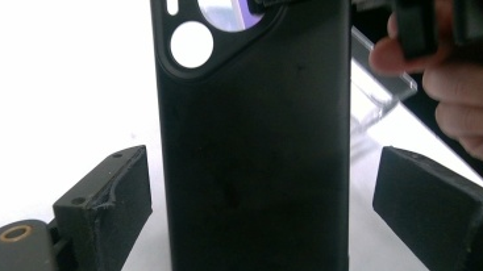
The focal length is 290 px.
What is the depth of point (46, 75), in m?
0.216
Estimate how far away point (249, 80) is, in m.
0.108
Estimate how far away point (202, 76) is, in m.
0.110
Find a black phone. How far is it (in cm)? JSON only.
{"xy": [254, 104], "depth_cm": 10.9}
